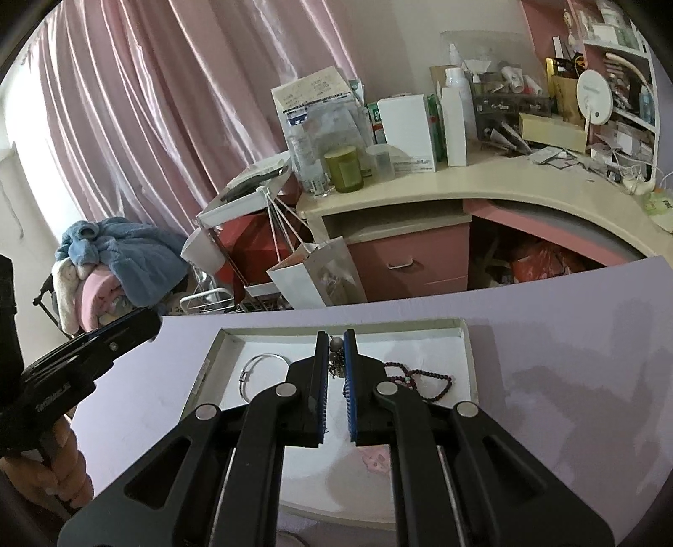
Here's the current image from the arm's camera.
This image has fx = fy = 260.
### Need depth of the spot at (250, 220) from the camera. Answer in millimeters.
approx. 730mm

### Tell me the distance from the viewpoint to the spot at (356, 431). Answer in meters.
approx. 0.07m

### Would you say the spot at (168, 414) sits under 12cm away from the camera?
no

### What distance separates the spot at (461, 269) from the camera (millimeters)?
approx. 656mm

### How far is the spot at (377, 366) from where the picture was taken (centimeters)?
approx. 9cm

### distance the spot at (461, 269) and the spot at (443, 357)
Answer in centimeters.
approx. 50cm

